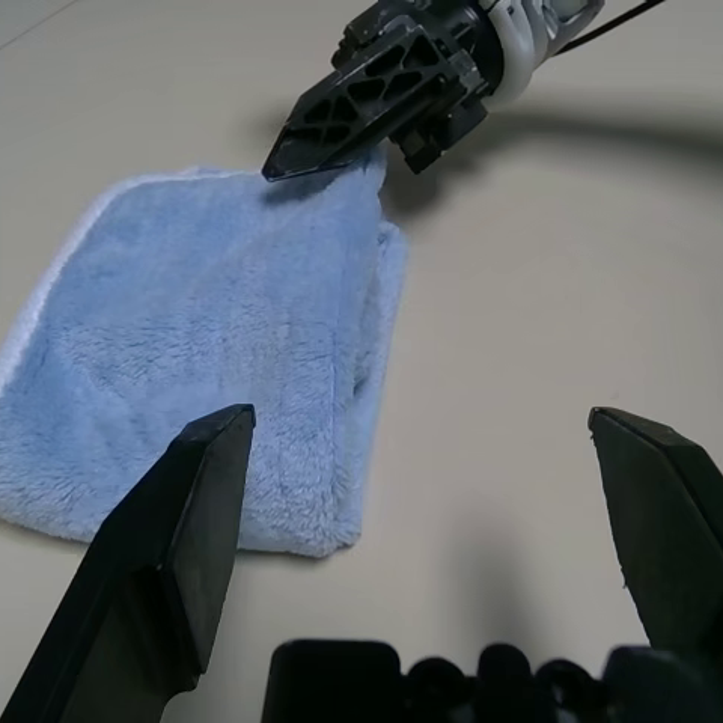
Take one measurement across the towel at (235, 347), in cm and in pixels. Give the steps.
Physical span ≈ 14.4 cm
Endpoints: (11, 331), (386, 358)
Span in pixels = √((386 - 11)² + (358 - 331)²) = 376 px
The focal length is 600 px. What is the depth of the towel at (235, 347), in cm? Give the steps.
Depth = focal length × physical span / span in pixels = 600 × 14.4 / 376 = 23.0 cm
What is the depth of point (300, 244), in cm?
23.3
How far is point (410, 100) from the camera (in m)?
0.241
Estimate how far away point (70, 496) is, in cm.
18.7
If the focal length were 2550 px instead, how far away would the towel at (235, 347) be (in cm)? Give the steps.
Depth = focal length × physical span / span in pixels = 2550 × 14.4 / 376 = 97.7 cm
